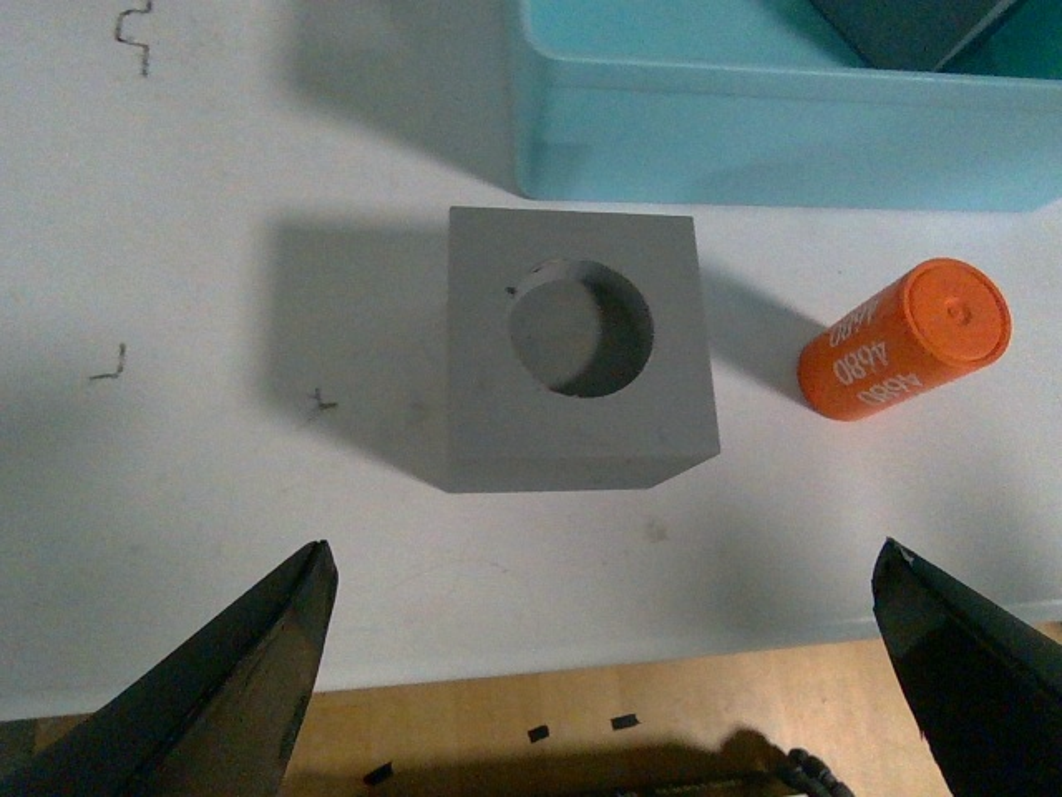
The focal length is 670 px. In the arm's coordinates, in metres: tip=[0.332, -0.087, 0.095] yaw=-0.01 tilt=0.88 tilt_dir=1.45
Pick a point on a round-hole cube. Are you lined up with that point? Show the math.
Round-hole cube: at (579, 347)
Spot straight below the gripper: (484, 610)
Offset right in the image ≈ 0.024 m
Offset up in the image ≈ 0.086 m
Image right, in the arm's axes = (cos(yaw), sin(yaw)) = (cos(-0.01), sin(-0.01)) = (1.000, -0.010)
Image up, in the arm's axes = (-sin(yaw), cos(yaw)) = (0.010, 1.000)
Move = offset right · image right + offset up · image up = 0.024 · (1.000, -0.010) + 0.086 · (0.010, 1.000) = (0.025, 0.086) m
Goal = tip + move = (0.332, -0.087) + (0.025, 0.086) = (0.357, -0.001) m
Length of the move = √(0.025² + 0.086²) = 0.090 m
Lined up (within 0.02 m)? 0.090 ≥ 0.02, so no
